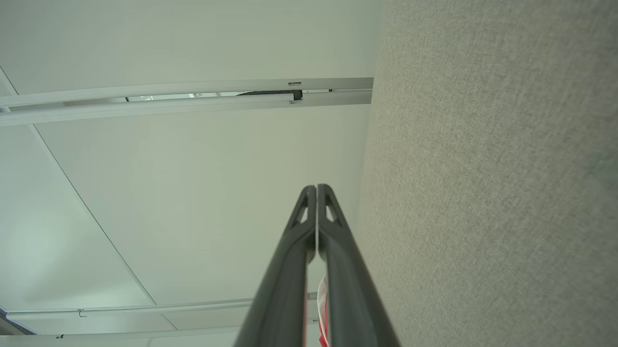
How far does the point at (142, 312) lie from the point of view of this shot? 1131 mm.
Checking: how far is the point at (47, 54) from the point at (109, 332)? 1324 mm.
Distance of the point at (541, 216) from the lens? 121 mm.
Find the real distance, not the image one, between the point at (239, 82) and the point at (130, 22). 283 mm.
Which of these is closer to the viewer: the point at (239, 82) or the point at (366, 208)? The point at (366, 208).
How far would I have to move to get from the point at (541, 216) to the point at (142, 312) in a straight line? 1527 mm.
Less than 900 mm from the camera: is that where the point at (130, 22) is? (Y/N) Y.
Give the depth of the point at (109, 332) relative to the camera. 1167 mm.
